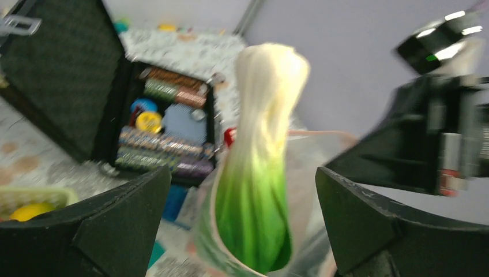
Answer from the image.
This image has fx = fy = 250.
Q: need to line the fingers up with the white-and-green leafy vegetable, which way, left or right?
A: Right.
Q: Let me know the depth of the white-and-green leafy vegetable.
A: About 18.0 centimeters.
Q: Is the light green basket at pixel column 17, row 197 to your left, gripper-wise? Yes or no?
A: Yes.
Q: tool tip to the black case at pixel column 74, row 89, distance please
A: About 35.6 centimeters.
